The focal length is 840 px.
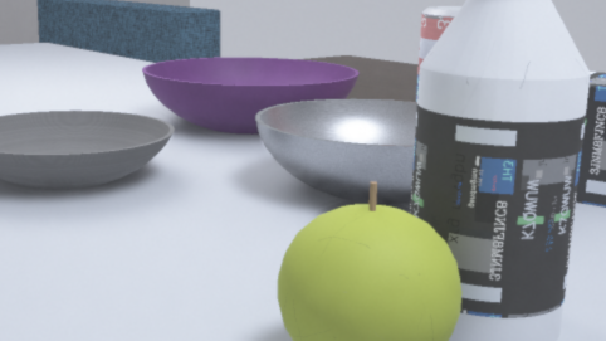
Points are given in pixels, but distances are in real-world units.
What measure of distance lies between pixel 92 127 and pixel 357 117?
19.8cm

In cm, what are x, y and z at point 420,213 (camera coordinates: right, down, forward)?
(4.6, 1.7, 33.8)

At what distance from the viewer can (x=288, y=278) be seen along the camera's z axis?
0.961 ft

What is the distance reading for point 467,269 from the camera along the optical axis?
1.067ft

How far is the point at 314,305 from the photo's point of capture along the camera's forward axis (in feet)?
0.923

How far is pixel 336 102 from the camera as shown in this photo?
620 millimetres

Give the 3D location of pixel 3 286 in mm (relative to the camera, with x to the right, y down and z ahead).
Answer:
(-137, 53, 374)

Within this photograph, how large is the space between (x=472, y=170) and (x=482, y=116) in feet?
0.068

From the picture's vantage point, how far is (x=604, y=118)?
0.525m

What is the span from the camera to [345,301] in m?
0.276

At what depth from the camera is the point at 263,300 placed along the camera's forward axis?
372 mm

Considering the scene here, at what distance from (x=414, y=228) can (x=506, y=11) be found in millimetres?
88

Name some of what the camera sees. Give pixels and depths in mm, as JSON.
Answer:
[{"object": "bowl", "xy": [243, 100], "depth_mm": 662}, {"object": "bottle", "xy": [503, 150], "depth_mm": 311}]

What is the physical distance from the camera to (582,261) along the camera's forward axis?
0.438 metres

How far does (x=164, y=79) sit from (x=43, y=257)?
293 millimetres
